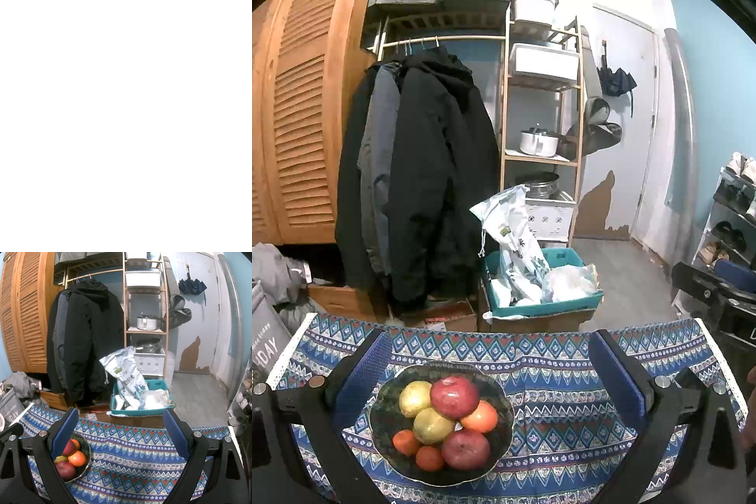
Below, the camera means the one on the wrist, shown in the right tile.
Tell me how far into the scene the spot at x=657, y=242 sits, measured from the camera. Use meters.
1.672 m, roughly.
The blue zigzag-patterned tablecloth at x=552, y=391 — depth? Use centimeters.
Somewhere near 38.8 cm.
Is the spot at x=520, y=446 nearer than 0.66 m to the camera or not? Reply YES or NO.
YES
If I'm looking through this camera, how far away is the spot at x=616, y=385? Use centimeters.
It's 7.7 cm away.
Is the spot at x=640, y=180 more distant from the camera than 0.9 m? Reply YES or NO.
YES
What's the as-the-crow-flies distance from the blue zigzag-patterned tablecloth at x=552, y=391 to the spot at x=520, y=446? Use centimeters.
About 12.5 cm, straight-line.
